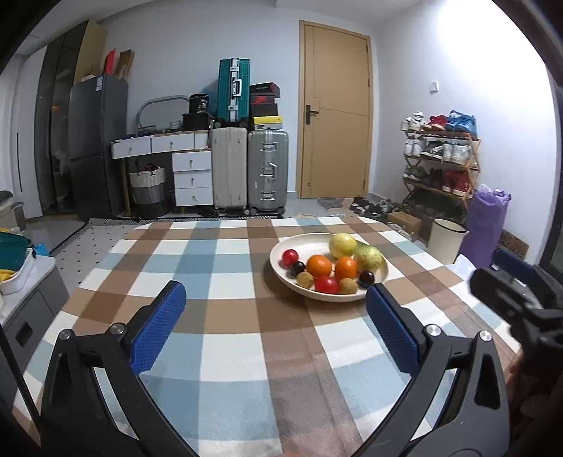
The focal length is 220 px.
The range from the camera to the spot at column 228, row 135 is 163cm.
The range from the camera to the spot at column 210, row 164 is 170cm.
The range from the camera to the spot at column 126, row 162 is 166cm.
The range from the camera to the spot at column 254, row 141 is 169cm.
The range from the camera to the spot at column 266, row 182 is 181cm.
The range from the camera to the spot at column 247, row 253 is 40cm.
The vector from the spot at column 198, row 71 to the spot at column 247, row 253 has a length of 221cm.
